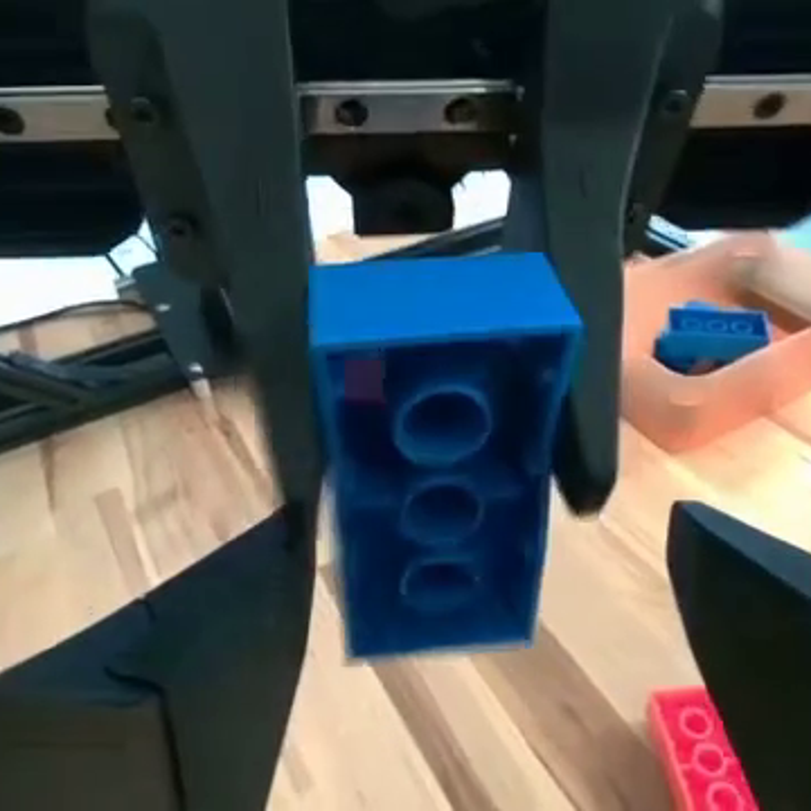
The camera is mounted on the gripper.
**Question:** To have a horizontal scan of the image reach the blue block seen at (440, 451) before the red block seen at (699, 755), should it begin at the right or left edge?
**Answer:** left

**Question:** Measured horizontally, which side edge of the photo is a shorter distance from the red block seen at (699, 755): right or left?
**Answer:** right

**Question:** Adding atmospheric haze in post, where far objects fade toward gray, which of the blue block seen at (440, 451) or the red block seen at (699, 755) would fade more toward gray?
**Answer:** the red block

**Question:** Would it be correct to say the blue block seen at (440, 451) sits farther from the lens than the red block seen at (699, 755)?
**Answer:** no

